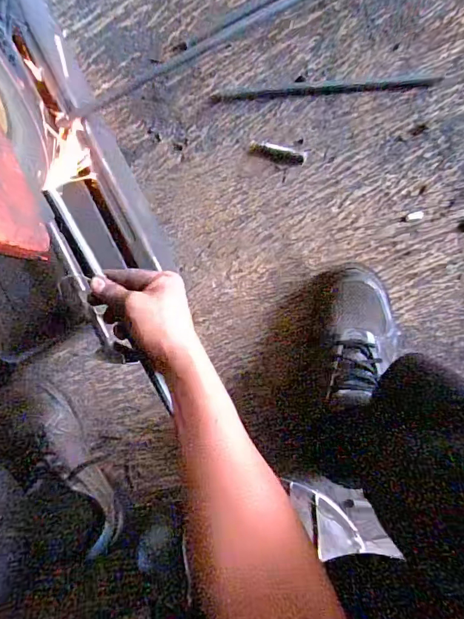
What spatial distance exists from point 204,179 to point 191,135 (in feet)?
0.20

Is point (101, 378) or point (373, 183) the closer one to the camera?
point (373, 183)

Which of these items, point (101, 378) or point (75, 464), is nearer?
point (75, 464)

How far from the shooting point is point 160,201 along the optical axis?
0.57m

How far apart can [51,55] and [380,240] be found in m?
0.48

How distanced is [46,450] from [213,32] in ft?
1.96

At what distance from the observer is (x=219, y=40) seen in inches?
21.51

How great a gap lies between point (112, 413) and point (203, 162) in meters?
0.39

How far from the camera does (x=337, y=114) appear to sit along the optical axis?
53.5cm

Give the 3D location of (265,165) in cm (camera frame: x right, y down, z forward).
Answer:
(4.5, -19.4, 55.4)

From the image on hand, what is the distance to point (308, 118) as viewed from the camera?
54.2 cm

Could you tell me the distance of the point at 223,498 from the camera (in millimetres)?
304

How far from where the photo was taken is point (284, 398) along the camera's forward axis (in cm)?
55.1

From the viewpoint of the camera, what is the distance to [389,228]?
1.793ft

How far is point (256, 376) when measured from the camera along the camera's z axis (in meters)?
0.57

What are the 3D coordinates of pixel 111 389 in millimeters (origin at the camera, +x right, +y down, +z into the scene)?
(-179, 118, 612)

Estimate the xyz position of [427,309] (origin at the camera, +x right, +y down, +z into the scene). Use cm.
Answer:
(26.4, 0.0, 55.7)

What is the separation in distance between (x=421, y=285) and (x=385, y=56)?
0.30m

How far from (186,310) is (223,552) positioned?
0.20 m

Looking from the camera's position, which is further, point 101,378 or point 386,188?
point 101,378

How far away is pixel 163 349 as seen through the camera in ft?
1.19
